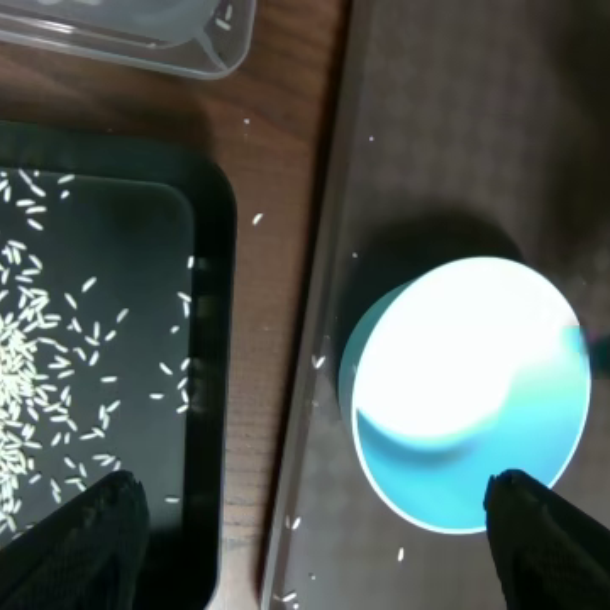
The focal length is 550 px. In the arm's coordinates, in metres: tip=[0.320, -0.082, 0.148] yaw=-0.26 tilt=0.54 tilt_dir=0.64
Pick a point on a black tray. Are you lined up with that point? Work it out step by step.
Black tray: pixel (204, 339)
Where the gripper would land: (186, 367)
Offset right in the picture: about 0.007 m
Offset up in the picture: about 0.012 m
Picture right, in the arm's axes = (cos(yaw), sin(yaw)) = (cos(-0.26), sin(-0.26)) = (0.966, -0.257)
Picture up, in the arm's axes = (-sin(yaw), cos(yaw)) = (0.257, 0.966)
Move = offset right * picture right + offset up * picture up = 0.007 * (0.966, -0.257) + 0.012 * (0.257, 0.966) = (0.010, 0.010) m
Target = tip + move = (0.320, -0.082) + (0.010, 0.010) = (0.330, -0.072) m
Distance to move = sqrt(0.010^2 + 0.010^2) = 0.014 m
Lined up (within 0.02 m)? 0.014 < 0.02, so yes
